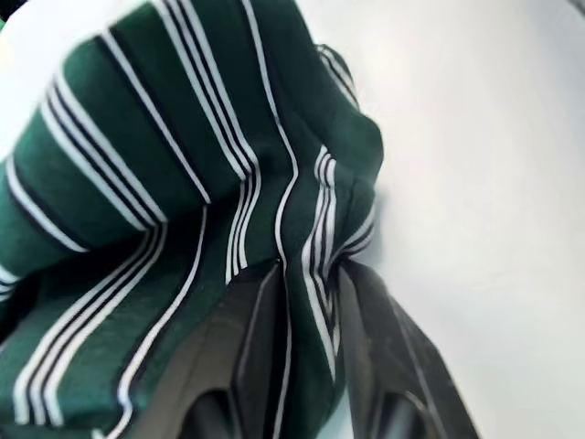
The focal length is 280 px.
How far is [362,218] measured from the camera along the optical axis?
90 millimetres

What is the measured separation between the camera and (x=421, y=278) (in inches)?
4.16

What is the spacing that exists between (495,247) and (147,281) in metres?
0.127

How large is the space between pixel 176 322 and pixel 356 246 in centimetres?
6.6

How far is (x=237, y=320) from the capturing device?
2.51 inches

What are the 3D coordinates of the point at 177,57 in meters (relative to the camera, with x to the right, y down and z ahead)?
(-0.036, -0.053, 0.081)

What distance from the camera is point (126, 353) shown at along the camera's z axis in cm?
8.1

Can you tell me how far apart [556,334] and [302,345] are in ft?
0.273

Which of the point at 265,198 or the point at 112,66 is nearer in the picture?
the point at 112,66

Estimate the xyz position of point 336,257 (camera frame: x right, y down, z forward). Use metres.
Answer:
(0.012, 0.006, 0.089)

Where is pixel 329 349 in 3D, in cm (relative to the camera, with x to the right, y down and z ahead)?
(0.9, 3.2, 8.0)

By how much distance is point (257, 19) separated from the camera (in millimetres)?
80

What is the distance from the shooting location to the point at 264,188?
0.105 m

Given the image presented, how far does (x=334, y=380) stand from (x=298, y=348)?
13 mm

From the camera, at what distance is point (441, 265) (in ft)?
0.345

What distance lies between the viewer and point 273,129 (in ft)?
0.329

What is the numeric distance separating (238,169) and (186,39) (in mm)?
40

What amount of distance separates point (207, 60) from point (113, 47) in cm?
2.3

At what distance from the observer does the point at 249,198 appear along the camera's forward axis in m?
0.106

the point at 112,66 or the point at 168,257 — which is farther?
the point at 168,257
